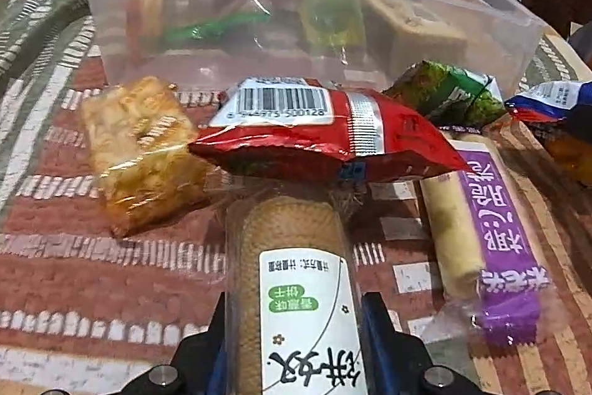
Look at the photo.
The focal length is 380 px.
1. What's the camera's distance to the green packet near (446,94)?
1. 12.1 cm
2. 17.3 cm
2.
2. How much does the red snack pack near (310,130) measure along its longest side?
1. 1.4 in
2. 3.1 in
2.
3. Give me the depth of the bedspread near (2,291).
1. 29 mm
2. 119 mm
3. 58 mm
2.
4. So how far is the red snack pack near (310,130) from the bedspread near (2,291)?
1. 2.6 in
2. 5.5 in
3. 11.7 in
2.
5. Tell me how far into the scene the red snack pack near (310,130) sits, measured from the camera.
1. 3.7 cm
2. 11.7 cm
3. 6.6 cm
2.
